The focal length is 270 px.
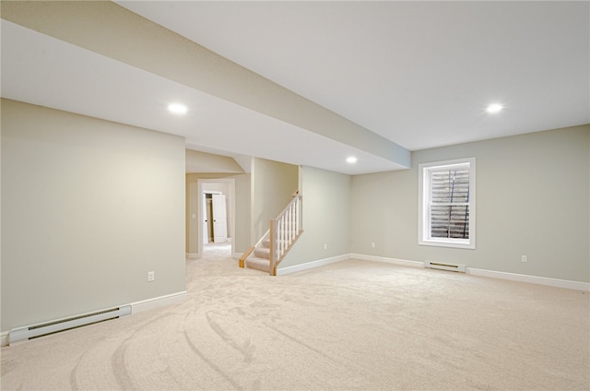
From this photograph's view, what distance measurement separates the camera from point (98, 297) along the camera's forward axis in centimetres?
282

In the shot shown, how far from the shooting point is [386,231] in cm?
620

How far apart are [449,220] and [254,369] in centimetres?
511

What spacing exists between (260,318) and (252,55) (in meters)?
2.60

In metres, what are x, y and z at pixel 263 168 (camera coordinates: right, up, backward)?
(-0.74, 0.63, -6.26)

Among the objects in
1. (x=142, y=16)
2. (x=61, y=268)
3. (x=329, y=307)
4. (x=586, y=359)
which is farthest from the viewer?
(x=329, y=307)

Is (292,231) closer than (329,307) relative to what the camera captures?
No

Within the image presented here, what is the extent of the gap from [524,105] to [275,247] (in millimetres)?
4141

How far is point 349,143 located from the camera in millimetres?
3930

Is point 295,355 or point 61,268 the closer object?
point 295,355

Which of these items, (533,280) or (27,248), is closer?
(27,248)

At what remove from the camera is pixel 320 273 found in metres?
5.10

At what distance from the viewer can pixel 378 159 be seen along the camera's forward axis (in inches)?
195

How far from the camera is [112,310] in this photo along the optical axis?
2.89 metres

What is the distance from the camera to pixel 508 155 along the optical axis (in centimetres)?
471

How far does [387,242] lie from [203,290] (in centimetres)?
416

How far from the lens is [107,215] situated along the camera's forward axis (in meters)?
2.90

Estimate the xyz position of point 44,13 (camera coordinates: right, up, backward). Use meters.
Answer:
(-1.38, 1.00, -1.48)

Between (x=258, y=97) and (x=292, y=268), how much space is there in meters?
3.55

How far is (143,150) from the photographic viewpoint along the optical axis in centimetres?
319

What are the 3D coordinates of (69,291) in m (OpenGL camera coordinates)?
(-2.23, -0.95, -2.65)

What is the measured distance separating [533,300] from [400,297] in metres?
1.72

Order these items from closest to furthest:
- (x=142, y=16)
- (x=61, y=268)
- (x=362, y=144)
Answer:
(x=142, y=16)
(x=61, y=268)
(x=362, y=144)
